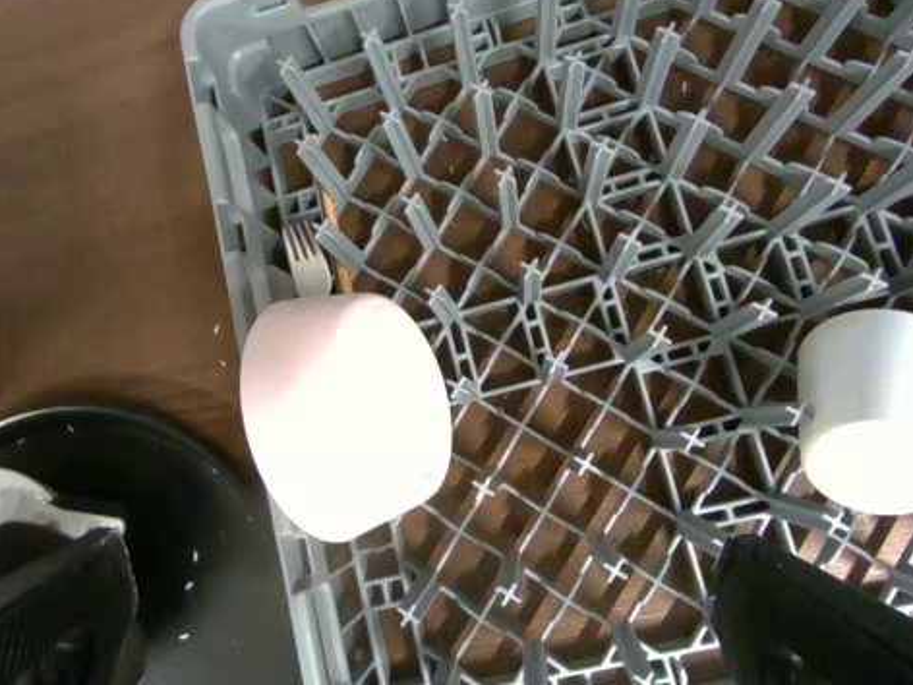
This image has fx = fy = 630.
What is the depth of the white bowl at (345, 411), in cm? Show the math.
True size: about 10.2 cm
Edges: (308, 298), (382, 520)
Size in the image = sqrt((382 - 308)^2 + (520 - 298)^2) = 234 px
Depth = focal length * true size / size in the image = 630 * 10.2 / 234 = 27.5 cm
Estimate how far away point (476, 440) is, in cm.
40.8
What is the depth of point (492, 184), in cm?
42.9
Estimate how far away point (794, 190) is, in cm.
40.1
